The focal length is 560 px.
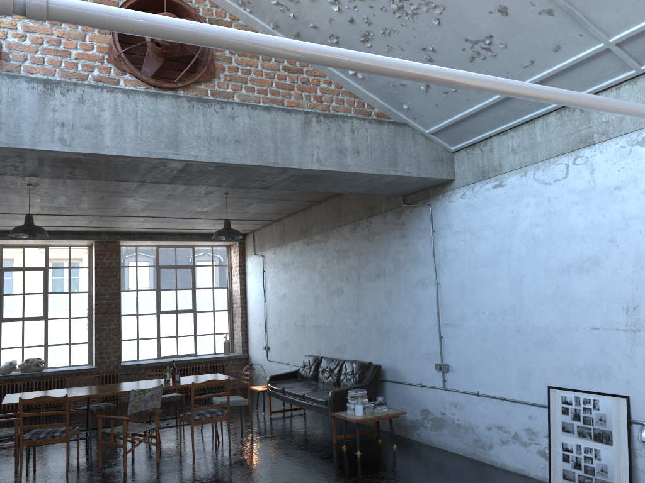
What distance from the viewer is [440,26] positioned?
519 centimetres

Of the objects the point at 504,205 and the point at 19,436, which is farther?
the point at 19,436

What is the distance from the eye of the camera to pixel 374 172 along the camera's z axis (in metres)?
6.53

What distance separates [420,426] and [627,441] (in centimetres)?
317

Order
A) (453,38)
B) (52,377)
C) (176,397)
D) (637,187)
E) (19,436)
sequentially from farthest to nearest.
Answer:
(52,377) → (176,397) → (19,436) → (453,38) → (637,187)

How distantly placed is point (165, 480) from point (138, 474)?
1.65ft

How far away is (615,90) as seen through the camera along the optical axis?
5081mm

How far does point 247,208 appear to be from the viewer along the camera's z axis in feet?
35.7

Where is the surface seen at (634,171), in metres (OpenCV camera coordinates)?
(2.74, -0.62, 4.91)

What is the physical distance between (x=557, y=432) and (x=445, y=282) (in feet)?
7.49

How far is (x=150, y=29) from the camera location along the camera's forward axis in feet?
7.52

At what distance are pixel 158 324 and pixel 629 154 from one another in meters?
11.7

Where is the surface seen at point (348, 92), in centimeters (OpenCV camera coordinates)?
(31, -177, 664)

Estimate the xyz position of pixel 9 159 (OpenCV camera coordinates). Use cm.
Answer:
(-293, -77, 522)

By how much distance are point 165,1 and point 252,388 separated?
23.5ft

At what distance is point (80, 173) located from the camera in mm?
5841

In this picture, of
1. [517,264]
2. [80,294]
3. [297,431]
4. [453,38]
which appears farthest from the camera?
[80,294]

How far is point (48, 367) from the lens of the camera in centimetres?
1282

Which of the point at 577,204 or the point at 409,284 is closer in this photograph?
the point at 577,204

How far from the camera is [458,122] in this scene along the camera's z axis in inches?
256

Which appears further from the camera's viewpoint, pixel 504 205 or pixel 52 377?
pixel 52 377

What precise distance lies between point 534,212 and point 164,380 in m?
5.89

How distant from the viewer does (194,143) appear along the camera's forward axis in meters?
5.61
